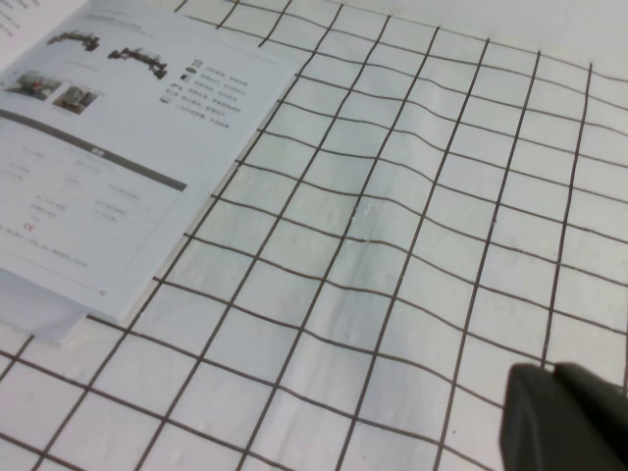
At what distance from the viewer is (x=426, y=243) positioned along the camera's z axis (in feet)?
1.328

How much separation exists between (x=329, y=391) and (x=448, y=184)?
0.188 metres

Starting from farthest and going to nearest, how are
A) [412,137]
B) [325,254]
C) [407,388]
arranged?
[412,137] > [325,254] > [407,388]

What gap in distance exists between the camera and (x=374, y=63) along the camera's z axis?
0.524m

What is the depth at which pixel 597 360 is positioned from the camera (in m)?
0.361

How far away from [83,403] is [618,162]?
417 millimetres

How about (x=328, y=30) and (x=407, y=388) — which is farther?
(x=328, y=30)

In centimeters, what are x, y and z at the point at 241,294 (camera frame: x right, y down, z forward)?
(-4.4, 2.9, 37.2)

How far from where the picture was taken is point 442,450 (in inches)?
12.57

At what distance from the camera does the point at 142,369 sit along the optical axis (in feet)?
1.108

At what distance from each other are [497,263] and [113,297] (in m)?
0.248

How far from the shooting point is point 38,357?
338 millimetres

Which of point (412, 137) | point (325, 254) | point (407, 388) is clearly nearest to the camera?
point (407, 388)

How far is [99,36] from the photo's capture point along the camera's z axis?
51.1cm

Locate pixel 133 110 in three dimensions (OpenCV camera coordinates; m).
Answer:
(-0.136, -0.106, 0.458)

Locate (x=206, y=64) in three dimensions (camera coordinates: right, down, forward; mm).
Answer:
(-89, -155, 503)

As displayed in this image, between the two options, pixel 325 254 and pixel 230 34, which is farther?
pixel 230 34

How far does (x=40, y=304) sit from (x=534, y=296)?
1.002 ft

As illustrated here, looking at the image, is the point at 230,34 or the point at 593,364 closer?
the point at 593,364

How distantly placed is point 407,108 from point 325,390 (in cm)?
25.7

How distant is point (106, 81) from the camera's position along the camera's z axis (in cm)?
47.5

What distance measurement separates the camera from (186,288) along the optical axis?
1.219 ft

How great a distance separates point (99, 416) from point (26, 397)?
0.042 m
